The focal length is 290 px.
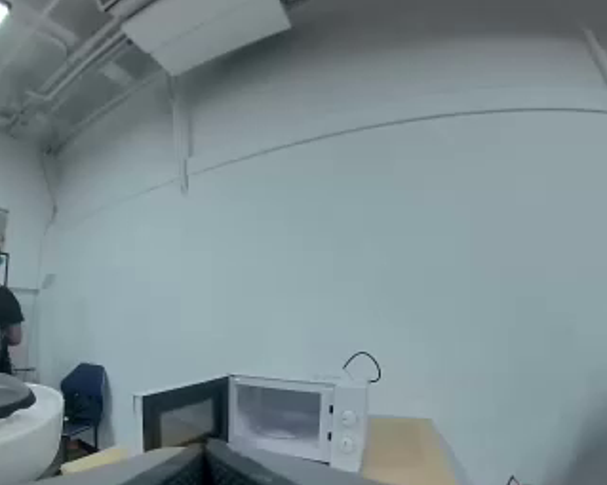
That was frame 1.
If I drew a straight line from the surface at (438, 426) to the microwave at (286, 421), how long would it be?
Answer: ~2.5 feet
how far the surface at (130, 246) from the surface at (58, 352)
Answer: Around 4.0 feet, point to point.
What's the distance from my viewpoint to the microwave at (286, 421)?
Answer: 2.5 feet or so.
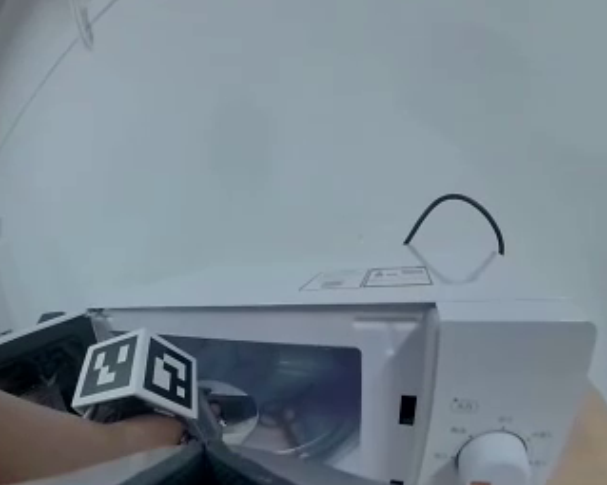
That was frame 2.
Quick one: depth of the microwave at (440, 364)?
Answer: 0.4 feet from the camera.
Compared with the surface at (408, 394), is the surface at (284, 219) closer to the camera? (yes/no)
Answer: No
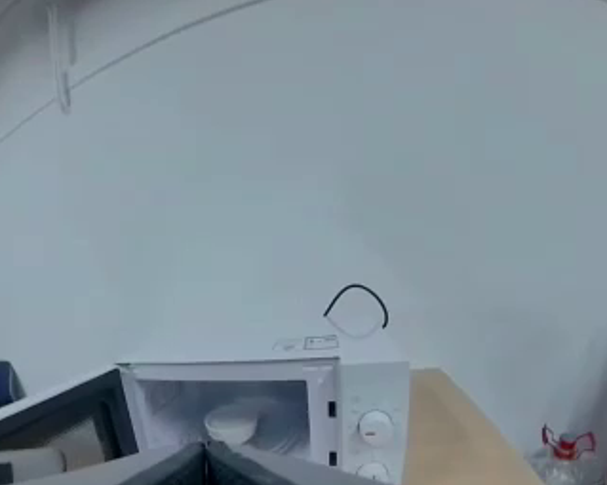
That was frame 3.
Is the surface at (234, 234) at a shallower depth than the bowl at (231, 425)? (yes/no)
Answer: No
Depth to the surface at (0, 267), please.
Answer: 3.0 feet from the camera.
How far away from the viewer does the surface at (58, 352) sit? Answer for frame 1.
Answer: Depth: 5.4 feet.
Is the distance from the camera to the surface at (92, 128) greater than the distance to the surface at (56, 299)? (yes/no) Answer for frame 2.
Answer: No
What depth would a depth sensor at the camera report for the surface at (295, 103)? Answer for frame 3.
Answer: Around 3.0 feet.
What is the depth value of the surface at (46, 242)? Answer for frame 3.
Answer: Around 3.0 feet.
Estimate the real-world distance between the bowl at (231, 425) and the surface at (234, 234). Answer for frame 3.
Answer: Roughly 2.0 feet.
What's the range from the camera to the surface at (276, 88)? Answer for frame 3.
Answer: The surface at (276, 88) sits about 3.0 feet away.
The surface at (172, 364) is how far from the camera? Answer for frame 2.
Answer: About 0.7 feet from the camera.
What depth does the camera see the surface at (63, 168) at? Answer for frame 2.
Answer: About 3.3 feet.
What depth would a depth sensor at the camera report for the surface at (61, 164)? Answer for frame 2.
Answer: Roughly 3.3 feet from the viewpoint.
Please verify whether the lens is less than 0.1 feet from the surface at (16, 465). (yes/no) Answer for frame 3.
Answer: No
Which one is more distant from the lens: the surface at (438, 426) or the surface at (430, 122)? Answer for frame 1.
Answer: That's the surface at (430, 122).
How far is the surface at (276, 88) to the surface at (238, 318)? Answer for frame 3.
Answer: Close to 2.5 feet.
